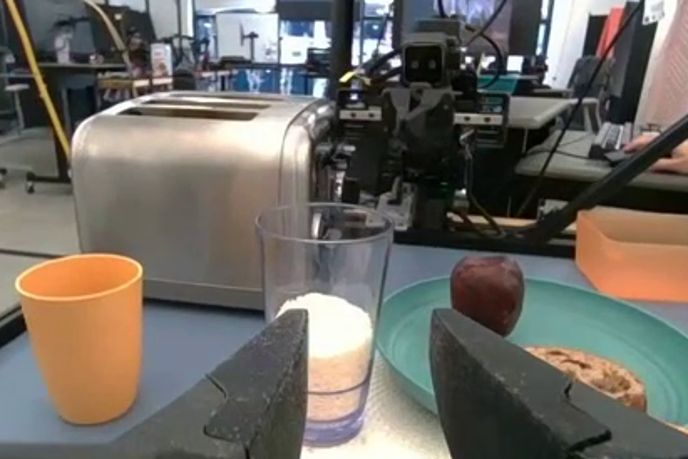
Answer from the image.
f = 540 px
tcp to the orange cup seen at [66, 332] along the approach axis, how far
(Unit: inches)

Estimated 8.4 in.

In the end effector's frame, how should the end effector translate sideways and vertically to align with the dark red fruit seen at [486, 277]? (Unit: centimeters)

The gripper should go 12.9 cm to the right and 12.5 cm down.

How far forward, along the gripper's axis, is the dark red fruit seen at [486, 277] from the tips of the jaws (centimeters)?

33.1 cm along the approach axis.

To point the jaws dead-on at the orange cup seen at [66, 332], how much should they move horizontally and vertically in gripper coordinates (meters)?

The in-plane displacement from the gripper axis to the orange cup seen at [66, 332] amounts to 0.176 m to the left and 0.114 m down.

